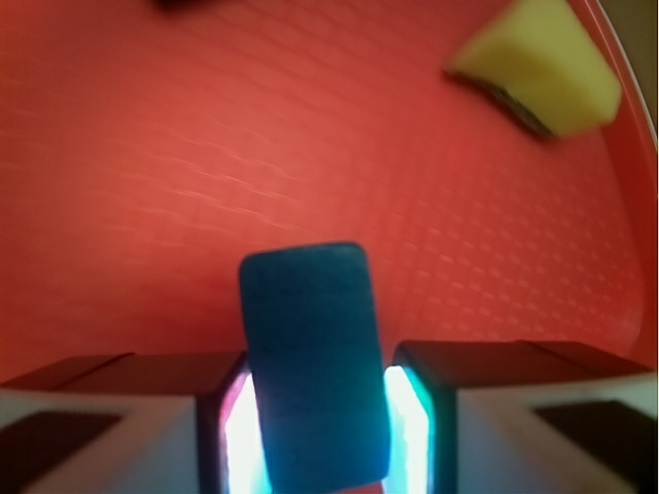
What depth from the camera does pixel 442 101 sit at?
12.6cm

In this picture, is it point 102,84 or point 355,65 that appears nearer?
point 102,84

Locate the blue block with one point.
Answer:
[315,359]

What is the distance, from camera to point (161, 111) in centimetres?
10.0

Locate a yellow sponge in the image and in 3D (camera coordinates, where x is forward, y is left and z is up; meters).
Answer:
(541,67), at (0.108, -0.078, 0.063)

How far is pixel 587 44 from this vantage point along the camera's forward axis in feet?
0.362

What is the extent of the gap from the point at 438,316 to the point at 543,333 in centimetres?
5.8

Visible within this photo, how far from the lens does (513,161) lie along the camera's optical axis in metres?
0.136

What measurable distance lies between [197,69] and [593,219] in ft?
0.593

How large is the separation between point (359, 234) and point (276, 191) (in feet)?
0.105

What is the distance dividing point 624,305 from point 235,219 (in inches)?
7.75

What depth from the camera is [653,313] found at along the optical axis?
0.539ft

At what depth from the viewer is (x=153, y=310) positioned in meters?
0.100

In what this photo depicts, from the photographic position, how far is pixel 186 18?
0.322ft

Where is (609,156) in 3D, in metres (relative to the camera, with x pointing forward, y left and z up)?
(0.154, -0.146, 0.047)

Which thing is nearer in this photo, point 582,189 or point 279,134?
point 279,134

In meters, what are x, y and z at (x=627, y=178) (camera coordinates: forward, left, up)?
(0.155, -0.157, 0.037)

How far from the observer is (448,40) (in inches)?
4.91
